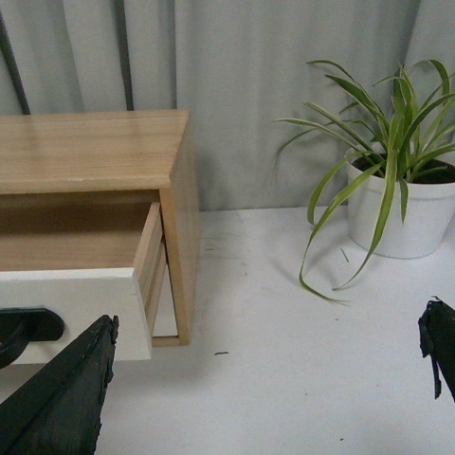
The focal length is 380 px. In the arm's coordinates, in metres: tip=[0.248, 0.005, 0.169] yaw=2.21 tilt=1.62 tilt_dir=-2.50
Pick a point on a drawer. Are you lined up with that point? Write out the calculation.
Drawer: pixel (82, 258)
Going straight down, the gripper lands: below the picture
Offset right in the picture ≈ -0.145 m
Offset up in the picture ≈ 0.225 m
Picture right, in the arm's axes = (cos(yaw), sin(yaw)) = (cos(2.21), sin(2.21)) = (-0.597, 0.803)
Picture up, in the arm's axes = (-sin(yaw), cos(yaw)) = (-0.803, -0.597)
Move = offset right * picture right + offset up * picture up = -0.145 * (-0.597, 0.803) + 0.225 * (-0.803, -0.597) = (-0.094, -0.251) m
New position = tip + move = (0.248, 0.005) + (-0.094, -0.251) = (0.154, -0.246) m
Distance to move = sqrt((-0.094)^2 + (-0.251)^2) = 0.268 m
Lined up (within 0.02 m)? 0.268 >= 0.02, so no
